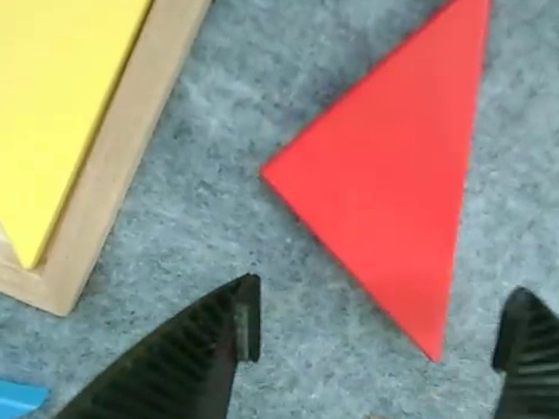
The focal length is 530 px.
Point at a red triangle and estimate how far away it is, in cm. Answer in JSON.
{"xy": [372, 175], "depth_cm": 12.7}
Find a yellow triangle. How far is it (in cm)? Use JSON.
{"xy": [18, 48], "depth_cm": 11.9}
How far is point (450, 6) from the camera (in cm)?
11.5
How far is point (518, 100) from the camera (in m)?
0.13
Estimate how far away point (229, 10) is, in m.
0.12
